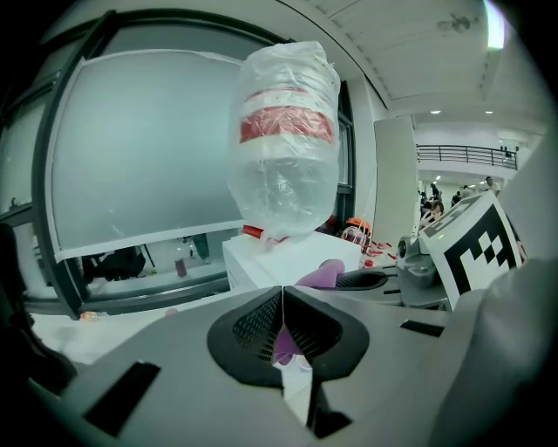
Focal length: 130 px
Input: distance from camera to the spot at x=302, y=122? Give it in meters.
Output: 0.188
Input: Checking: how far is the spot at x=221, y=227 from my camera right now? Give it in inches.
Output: 29.5
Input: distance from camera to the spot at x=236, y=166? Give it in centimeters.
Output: 22.9
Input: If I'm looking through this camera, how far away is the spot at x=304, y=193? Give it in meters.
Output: 0.214
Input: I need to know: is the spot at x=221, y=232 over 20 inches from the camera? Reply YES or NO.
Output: YES
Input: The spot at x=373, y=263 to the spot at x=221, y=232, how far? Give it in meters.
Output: 1.153
